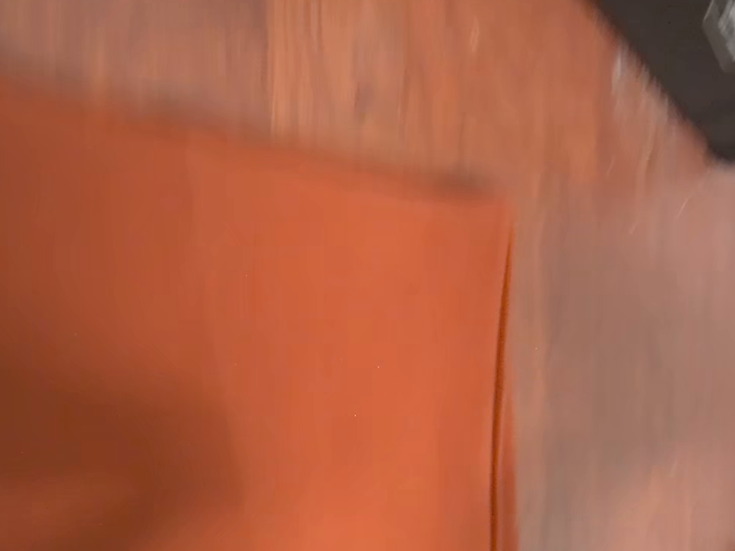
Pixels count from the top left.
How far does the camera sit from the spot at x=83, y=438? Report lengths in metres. It's roughly 0.106 metres from the lens.
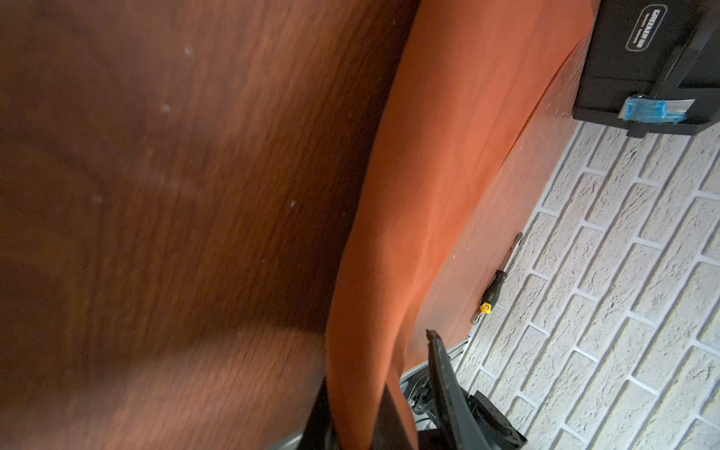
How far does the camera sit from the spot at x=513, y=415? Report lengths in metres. It's roughly 0.621 metres from the lens.
